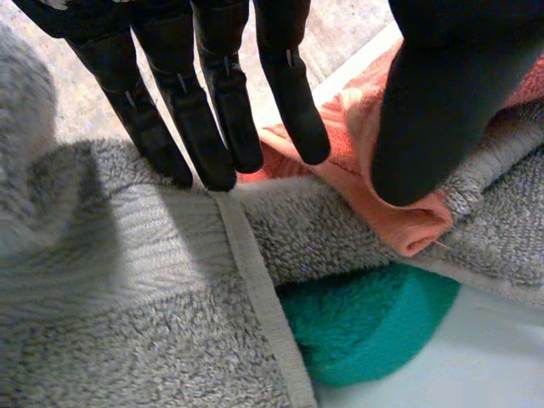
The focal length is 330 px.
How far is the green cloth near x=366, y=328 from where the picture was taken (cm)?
10.8

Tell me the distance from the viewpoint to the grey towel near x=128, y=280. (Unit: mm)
101

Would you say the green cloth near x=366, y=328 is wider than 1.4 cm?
Yes.

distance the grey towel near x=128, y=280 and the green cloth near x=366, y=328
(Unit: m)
0.076

